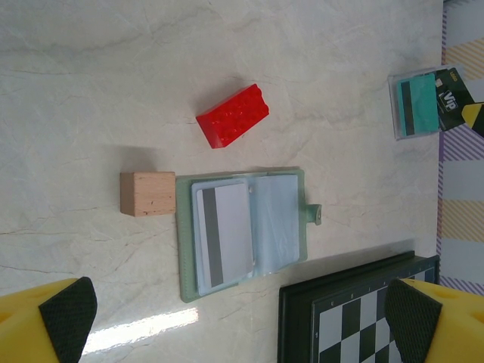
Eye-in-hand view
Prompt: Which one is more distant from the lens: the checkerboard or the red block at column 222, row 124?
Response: The checkerboard

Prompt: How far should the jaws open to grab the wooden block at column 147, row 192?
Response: 3.9 centimeters

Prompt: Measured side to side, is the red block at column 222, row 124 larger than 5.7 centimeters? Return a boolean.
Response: False

